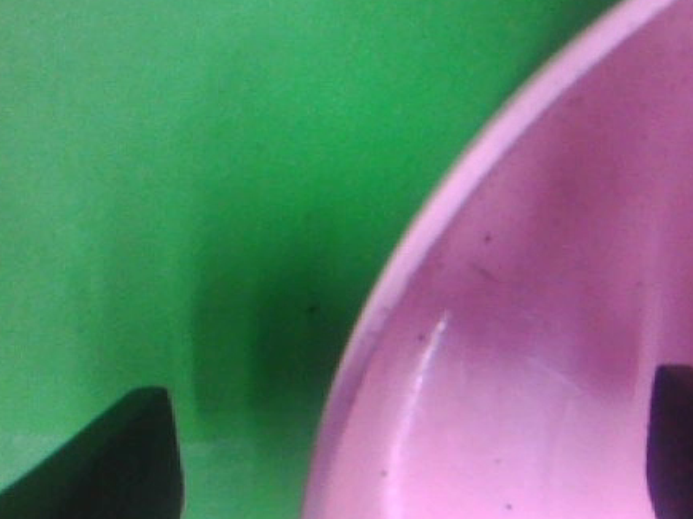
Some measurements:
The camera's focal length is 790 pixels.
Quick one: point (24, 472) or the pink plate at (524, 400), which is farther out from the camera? The pink plate at (524, 400)
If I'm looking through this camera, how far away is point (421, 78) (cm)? Approx. 11.4 cm
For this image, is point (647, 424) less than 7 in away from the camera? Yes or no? Yes
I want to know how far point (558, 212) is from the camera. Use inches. Approx. 4.6 in
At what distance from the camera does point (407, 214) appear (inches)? Approx. 4.8 in
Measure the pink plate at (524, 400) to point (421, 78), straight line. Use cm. Approx. 5.3 cm
